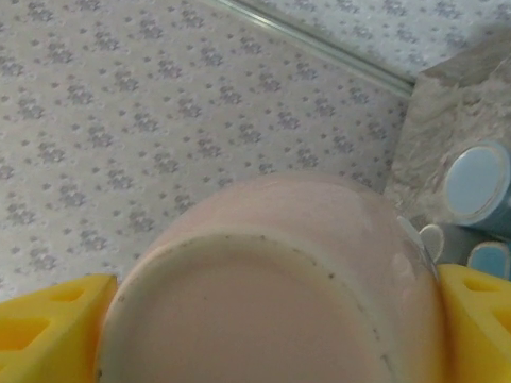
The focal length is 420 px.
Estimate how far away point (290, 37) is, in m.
0.878
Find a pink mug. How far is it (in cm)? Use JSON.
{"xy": [291, 281], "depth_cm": 6.6}
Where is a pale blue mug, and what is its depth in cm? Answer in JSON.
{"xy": [486, 199], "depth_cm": 44.5}
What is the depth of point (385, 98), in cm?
92.5
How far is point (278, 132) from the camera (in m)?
0.852
